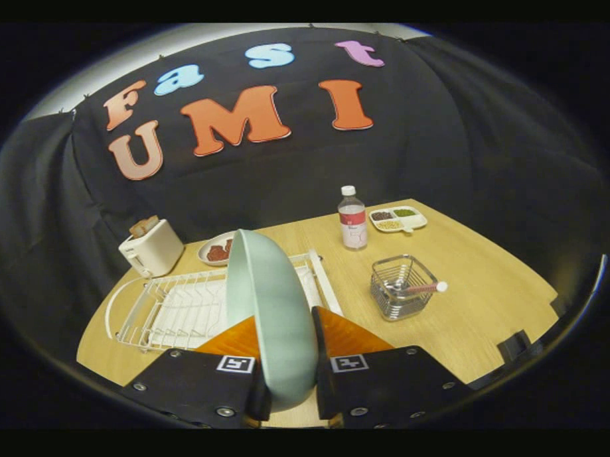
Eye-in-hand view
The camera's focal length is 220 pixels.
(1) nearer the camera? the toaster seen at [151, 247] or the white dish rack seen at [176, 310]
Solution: white dish rack
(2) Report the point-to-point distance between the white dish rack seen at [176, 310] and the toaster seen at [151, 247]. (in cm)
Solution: 23.7
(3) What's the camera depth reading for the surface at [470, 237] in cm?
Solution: 45.7
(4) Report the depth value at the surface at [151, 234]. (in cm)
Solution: 51.4
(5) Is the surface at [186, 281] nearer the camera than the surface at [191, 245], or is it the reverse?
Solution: surface at [186, 281]
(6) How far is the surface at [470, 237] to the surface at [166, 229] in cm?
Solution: 90.6
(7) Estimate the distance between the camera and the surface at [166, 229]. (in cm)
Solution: 60.8
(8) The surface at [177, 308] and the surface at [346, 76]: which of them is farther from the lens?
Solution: surface at [346, 76]
